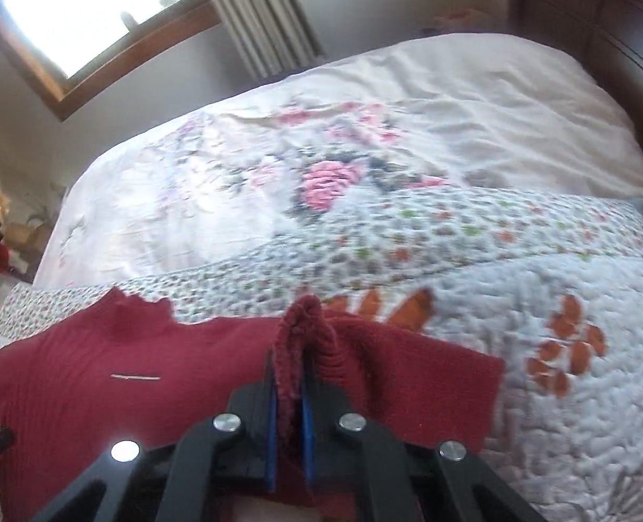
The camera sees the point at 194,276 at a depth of 18.7 in.
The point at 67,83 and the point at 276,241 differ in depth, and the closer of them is the point at 276,241.
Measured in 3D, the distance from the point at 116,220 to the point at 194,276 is 24.6 in.
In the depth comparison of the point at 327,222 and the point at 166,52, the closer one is the point at 327,222.
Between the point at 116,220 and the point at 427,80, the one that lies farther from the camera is the point at 116,220.
